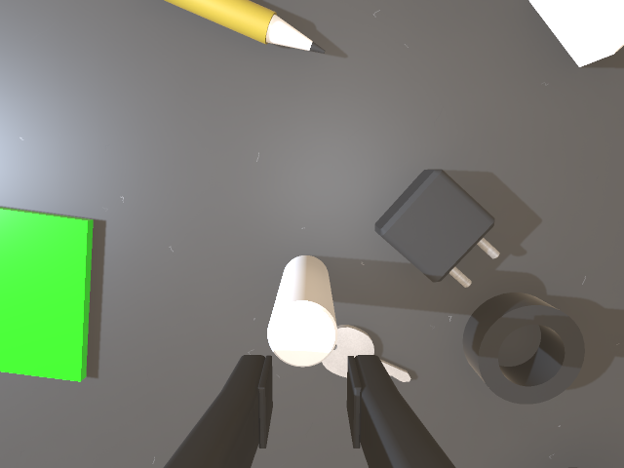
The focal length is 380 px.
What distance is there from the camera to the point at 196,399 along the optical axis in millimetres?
206

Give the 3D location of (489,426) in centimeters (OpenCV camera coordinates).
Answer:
(9.8, 10.6, 20.9)

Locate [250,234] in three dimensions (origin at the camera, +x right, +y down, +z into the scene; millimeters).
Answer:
(-31, 0, 191)

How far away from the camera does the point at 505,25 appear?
0.175m

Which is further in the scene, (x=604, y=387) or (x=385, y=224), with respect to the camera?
(x=604, y=387)

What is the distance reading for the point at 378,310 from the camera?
7.79 inches

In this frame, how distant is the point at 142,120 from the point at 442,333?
0.610ft

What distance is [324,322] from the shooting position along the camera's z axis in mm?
125

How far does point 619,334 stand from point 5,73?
335 millimetres

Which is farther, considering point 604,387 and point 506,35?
point 604,387

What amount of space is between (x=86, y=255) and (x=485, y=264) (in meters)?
0.202

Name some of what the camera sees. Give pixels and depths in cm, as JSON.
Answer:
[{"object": "marker", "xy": [250, 21], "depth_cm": 16.3}, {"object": "block", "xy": [585, 26], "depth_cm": 15.9}, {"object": "tile", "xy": [44, 293], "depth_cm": 19.1}, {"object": "charger", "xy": [436, 225], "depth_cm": 16.9}, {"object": "key", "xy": [355, 345], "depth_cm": 19.7}, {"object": "cylinder", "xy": [303, 314], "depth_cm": 12.4}]

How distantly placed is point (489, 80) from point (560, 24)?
0.035 meters

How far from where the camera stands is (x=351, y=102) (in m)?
0.181

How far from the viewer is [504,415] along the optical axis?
8.18 inches

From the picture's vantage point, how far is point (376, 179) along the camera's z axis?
0.187 meters

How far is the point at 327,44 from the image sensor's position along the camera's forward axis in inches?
6.96
